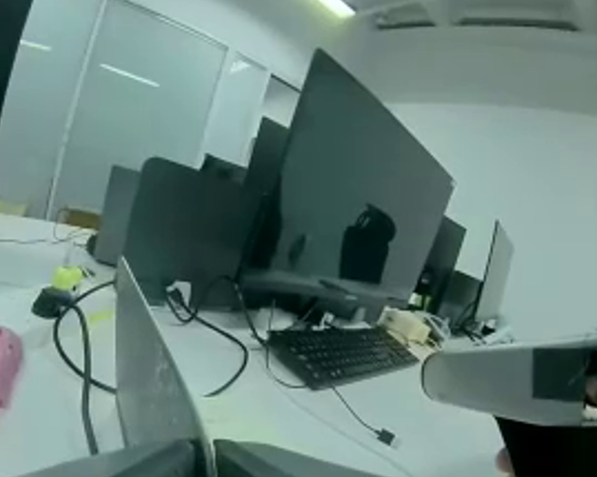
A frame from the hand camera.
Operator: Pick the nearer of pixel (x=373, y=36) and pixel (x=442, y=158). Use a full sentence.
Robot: Between pixel (x=373, y=36) and pixel (x=442, y=158), the one closer to the camera is pixel (x=442, y=158).
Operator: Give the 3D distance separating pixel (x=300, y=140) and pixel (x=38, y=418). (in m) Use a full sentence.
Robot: The real-world distance between pixel (x=300, y=140) and pixel (x=38, y=418) is approximately 0.47 meters.
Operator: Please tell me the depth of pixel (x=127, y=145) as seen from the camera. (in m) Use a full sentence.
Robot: The camera sees pixel (x=127, y=145) at a depth of 2.75 meters.
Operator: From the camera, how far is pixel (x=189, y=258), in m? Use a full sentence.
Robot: The image puts pixel (x=189, y=258) at a depth of 0.57 meters.
